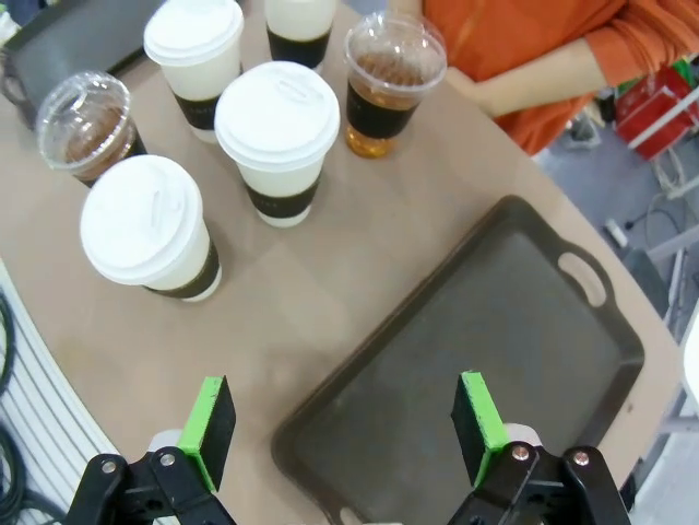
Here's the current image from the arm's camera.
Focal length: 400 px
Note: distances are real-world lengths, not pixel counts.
[INFO] distance point (303, 107) to point (147, 311): 26.0 cm
[INFO] point (303, 107) z distance from camera: 25.6 cm
[INFO] farther object (point (35, 174) | point (640, 94)): point (640, 94)
[INFO] point (224, 243) distance from point (646, 118): 217.5 cm
[INFO] estimated depth of point (224, 243): 39.8 cm
